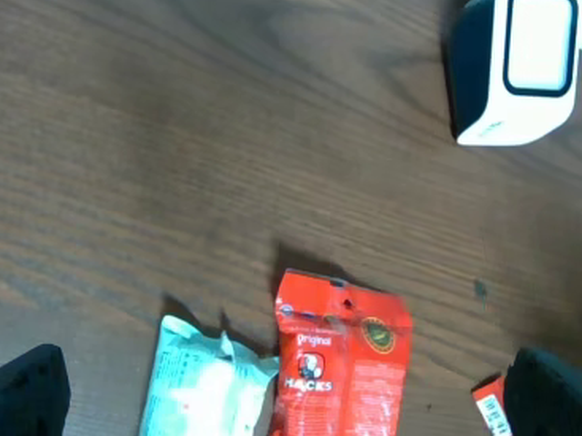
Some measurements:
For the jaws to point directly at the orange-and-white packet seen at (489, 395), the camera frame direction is down.
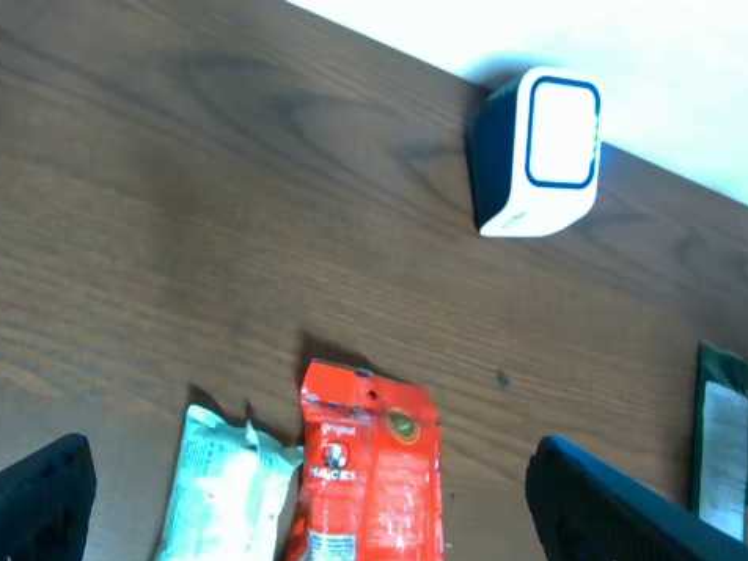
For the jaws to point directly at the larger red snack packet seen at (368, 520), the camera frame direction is down.
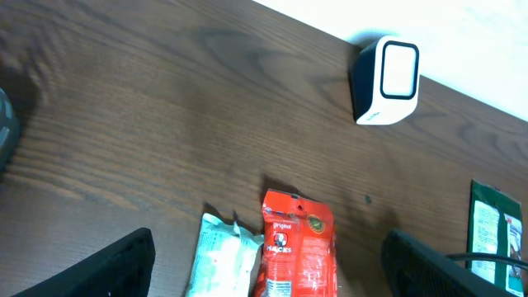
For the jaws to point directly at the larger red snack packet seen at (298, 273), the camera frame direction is down.
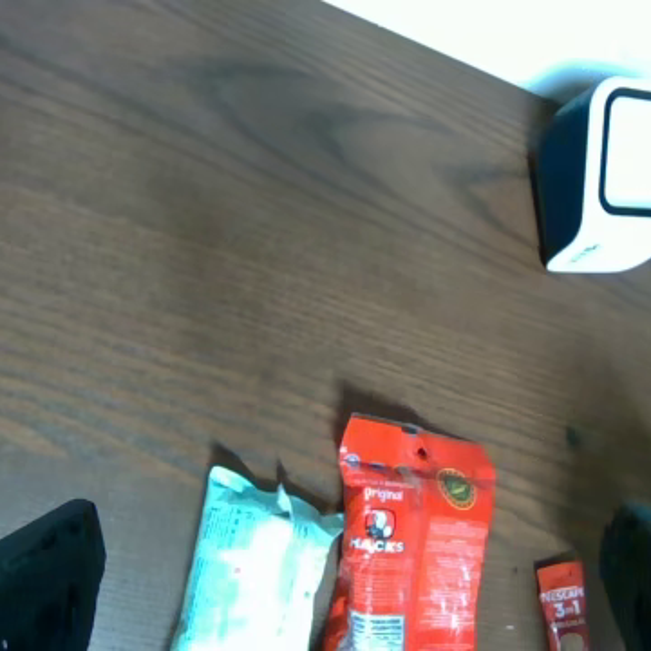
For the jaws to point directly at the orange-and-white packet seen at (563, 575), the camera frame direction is down.
